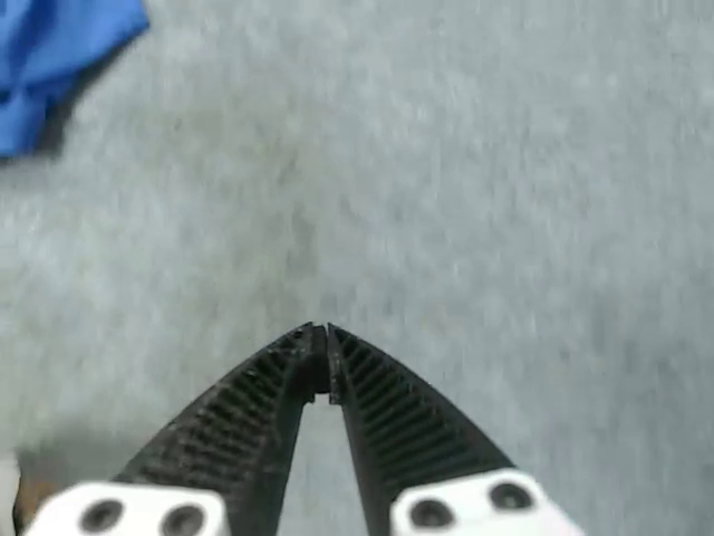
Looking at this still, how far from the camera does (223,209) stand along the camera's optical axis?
327 mm

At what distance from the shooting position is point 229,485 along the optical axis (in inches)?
3.23

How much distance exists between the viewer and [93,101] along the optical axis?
1.135 feet

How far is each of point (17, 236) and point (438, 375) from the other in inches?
11.51

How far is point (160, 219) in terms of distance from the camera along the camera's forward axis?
33.1 cm

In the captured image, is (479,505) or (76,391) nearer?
(479,505)

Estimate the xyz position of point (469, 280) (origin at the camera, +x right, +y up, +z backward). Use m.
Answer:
(0.071, -0.011, -0.305)

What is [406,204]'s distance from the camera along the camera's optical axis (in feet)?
1.03

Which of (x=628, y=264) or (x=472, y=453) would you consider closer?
(x=472, y=453)

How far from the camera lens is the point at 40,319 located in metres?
0.33

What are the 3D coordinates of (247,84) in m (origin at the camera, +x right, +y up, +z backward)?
(-0.068, 0.117, -0.334)

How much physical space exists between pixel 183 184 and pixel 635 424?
0.31 m

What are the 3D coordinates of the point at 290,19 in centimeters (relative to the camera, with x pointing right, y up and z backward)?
(-3.9, 15.9, -33.4)

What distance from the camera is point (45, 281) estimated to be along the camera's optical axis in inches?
13.23

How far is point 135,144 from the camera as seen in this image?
0.34 meters

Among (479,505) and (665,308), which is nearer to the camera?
(479,505)

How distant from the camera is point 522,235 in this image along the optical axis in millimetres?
304

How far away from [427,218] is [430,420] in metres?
0.22

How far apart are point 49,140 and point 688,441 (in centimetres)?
43.9

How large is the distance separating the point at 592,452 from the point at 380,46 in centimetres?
27.5

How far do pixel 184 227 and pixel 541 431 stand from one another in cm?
25.1
